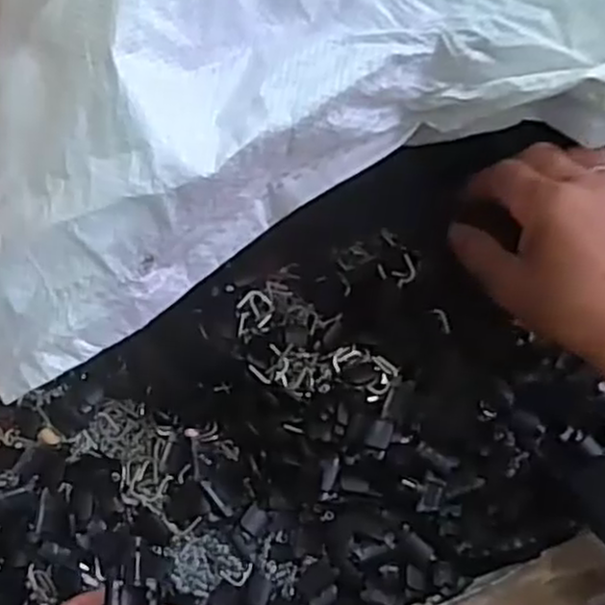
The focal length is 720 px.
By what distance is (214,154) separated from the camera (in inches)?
12.38

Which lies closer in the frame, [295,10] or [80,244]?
[80,244]

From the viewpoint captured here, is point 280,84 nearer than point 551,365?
Yes

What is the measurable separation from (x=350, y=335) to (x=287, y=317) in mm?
37

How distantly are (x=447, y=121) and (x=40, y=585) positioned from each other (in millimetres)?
307

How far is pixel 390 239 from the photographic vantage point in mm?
460

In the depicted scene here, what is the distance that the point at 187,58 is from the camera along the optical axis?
0.32 metres

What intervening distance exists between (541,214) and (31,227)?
23.7cm

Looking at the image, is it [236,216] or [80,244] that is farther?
[236,216]

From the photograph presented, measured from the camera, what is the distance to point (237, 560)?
37.9cm

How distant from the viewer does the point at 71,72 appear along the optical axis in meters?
0.32

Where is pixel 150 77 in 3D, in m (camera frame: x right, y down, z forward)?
(-0.064, -0.090, 0.312)

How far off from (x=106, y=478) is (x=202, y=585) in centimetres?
8.0

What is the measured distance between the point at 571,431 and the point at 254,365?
17.8 cm

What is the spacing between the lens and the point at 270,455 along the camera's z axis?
38.5cm

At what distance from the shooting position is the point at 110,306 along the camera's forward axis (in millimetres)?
333

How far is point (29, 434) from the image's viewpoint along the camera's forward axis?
38.9 centimetres

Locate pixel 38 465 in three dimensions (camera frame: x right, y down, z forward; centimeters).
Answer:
(-14.8, 8.9, 38.0)

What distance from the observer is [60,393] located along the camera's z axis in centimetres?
40.2

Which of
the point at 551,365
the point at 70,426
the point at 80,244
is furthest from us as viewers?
the point at 551,365

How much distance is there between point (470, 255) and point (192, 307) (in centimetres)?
14.8

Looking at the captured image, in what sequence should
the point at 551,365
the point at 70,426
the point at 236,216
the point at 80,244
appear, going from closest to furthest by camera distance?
the point at 80,244 < the point at 236,216 < the point at 70,426 < the point at 551,365

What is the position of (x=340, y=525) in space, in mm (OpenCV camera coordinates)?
(21, 121, 389)
